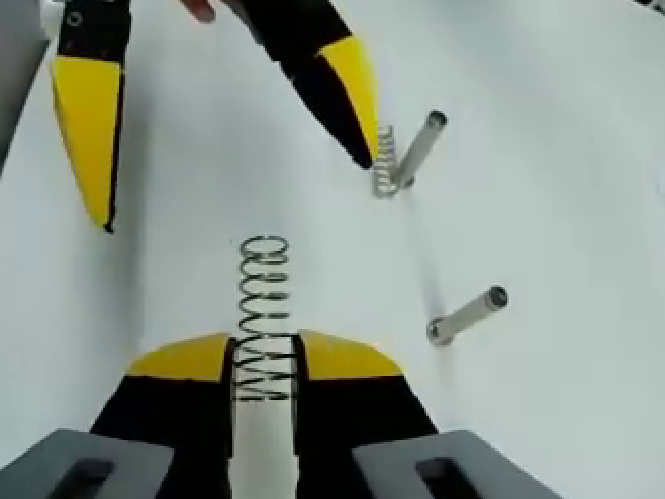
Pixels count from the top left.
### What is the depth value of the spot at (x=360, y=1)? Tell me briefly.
Somewhere near 36.3 centimeters.

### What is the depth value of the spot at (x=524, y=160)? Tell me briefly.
Somewhere near 31.1 centimeters.

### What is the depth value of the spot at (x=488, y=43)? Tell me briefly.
Somewhere near 38.2 centimeters.

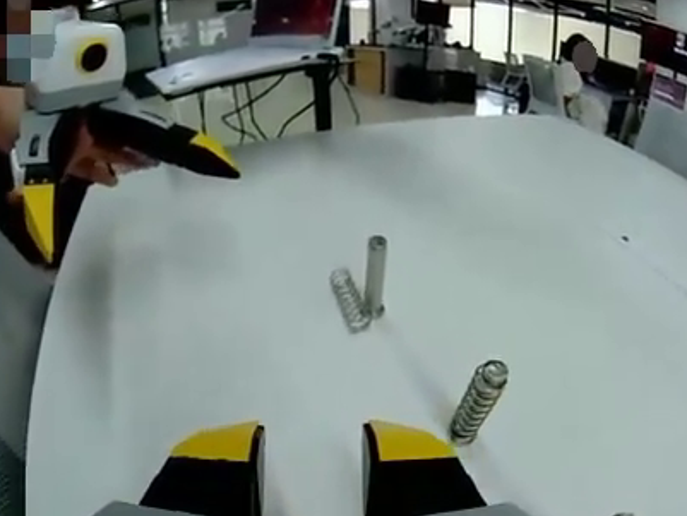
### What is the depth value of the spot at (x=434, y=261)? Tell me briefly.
Somewhere near 30.0 centimeters.

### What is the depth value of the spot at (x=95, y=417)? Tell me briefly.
Somewhere near 16.3 centimeters.

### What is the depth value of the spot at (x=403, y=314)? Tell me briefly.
Somewhere near 24.6 centimeters.

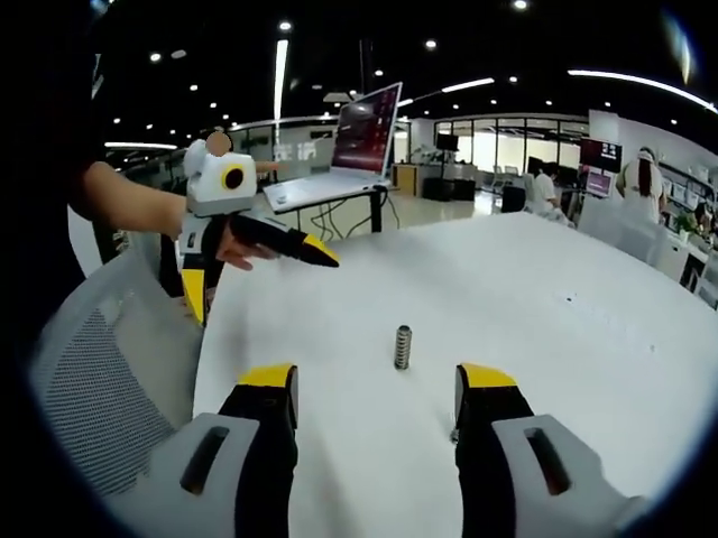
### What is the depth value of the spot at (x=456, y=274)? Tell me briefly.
Somewhere near 43.9 centimeters.

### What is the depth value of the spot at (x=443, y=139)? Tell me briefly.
Somewhere near 427.0 centimeters.

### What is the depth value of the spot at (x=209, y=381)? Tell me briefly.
Somewhere near 21.2 centimeters.

